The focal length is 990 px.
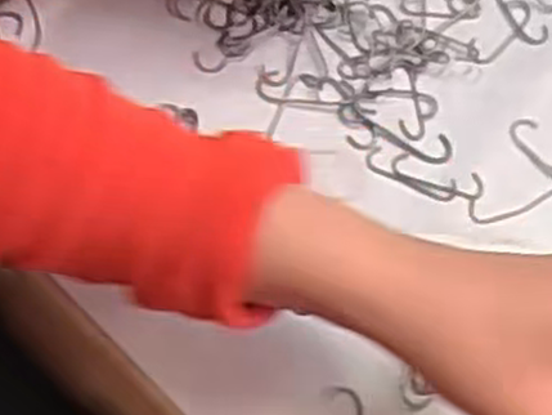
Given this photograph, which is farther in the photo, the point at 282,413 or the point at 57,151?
the point at 282,413

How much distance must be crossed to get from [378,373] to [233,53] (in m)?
0.171

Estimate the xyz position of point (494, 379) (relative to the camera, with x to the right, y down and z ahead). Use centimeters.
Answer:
(7.3, 5.7, 32.8)

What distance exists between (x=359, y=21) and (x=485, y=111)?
7.8cm

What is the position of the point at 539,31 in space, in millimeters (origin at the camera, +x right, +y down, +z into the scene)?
(133, -89, 493)

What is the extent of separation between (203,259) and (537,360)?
0.381ft

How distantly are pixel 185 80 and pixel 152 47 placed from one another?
25 millimetres

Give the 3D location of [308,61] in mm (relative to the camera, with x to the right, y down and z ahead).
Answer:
(16, -72, 489)

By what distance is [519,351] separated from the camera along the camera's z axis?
325mm

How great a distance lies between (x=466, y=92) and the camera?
481mm

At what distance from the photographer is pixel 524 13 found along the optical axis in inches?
19.47

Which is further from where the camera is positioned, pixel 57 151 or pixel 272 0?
pixel 272 0

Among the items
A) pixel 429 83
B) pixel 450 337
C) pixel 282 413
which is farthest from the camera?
pixel 429 83

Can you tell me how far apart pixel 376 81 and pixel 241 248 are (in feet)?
0.574

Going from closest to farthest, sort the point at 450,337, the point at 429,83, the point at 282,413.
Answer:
the point at 450,337 → the point at 282,413 → the point at 429,83

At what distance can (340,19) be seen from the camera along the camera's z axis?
495mm

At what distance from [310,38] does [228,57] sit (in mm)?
42

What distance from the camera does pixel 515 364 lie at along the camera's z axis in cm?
32.6

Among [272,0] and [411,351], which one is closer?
[411,351]

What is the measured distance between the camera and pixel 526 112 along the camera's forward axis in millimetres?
475

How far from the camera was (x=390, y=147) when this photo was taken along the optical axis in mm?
473

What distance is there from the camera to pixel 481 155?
468 mm

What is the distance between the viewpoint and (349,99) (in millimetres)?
480
